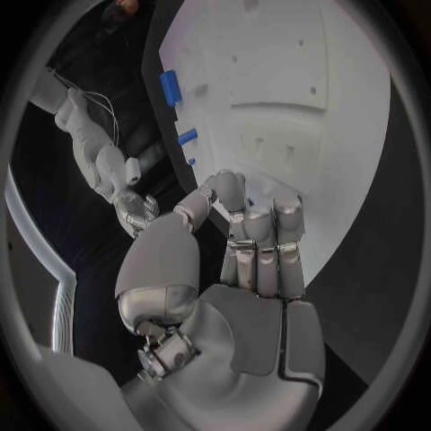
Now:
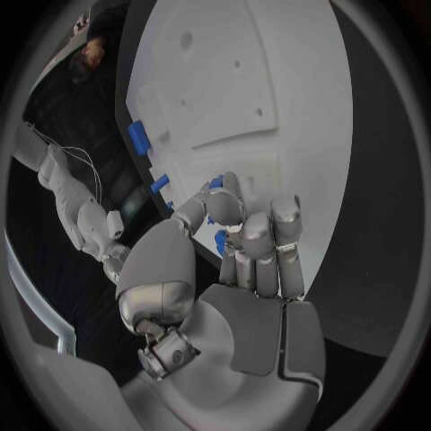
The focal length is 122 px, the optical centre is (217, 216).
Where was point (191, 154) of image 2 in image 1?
[230, 112]
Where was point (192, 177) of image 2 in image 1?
[225, 135]
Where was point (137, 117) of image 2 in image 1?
[171, 67]
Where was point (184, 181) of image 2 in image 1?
[214, 139]
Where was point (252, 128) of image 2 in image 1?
[303, 103]
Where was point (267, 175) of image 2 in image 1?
[307, 150]
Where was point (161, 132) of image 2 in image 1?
[198, 85]
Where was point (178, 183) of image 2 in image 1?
[206, 140]
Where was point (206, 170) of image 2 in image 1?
[243, 130]
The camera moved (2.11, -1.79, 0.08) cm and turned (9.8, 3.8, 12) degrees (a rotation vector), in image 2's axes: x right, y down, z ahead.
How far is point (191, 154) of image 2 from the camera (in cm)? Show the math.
Match in image 1: (230, 112)
Lens distortion: too large to triangulate
Depth ≈ 15.5 cm
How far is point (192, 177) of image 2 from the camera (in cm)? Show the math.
Match in image 1: (225, 135)
Lens distortion: too large to triangulate
Depth ≈ 17.9 cm
